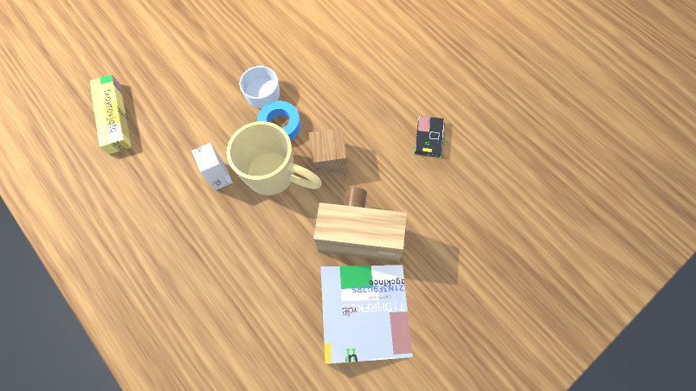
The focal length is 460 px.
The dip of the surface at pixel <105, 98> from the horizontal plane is 0°.
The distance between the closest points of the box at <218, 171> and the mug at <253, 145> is 12 mm.
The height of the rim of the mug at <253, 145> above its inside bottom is 67 mm.
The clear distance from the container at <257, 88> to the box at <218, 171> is 92 mm.
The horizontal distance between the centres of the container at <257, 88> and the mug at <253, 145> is 125 mm.
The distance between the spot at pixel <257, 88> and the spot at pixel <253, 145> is 107 mm.
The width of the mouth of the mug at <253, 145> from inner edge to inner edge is 69 mm.
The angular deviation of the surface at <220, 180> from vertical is 0°.
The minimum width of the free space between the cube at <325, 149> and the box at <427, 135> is 94 mm.
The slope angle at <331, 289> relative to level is 15°.
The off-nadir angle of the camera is 21°.
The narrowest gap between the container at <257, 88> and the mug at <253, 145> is 63 mm.
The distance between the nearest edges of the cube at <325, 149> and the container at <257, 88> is 87 mm.
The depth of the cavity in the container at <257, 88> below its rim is 24 mm.
